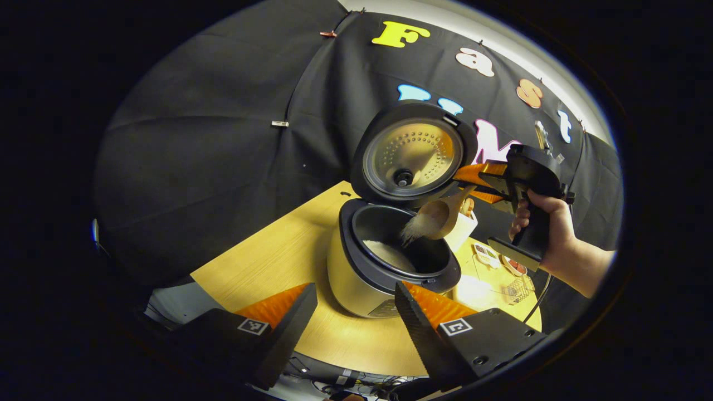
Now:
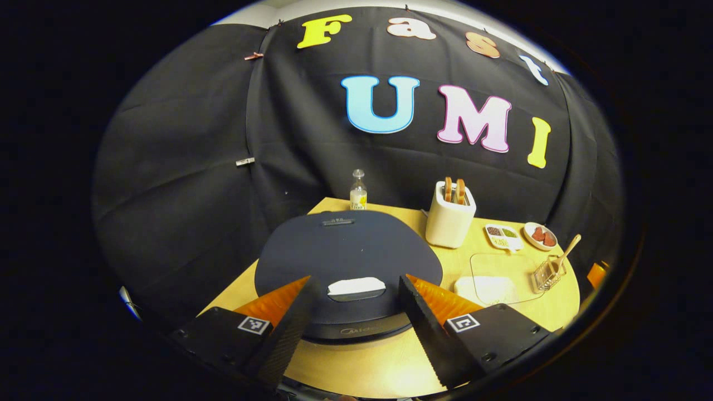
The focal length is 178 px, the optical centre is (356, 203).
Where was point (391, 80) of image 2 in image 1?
[440, 100]
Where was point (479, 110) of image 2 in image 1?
[499, 148]
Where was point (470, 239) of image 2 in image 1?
[462, 250]
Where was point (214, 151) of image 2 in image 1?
[256, 104]
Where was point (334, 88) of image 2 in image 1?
[390, 89]
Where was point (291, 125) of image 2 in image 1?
[337, 107]
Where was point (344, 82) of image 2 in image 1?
[401, 87]
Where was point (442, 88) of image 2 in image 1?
[478, 121]
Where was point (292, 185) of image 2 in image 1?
[313, 160]
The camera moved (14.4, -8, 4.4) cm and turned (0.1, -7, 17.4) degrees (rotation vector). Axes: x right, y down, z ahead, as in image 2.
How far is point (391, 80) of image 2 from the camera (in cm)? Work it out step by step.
Match in image 1: (440, 100)
Lens distortion: too large to triangulate
Estimated depth ≈ 55.5 cm
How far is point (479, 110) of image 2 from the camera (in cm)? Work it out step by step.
Match in image 1: (499, 148)
Lens distortion: too large to triangulate
Estimated depth ≈ 51.2 cm
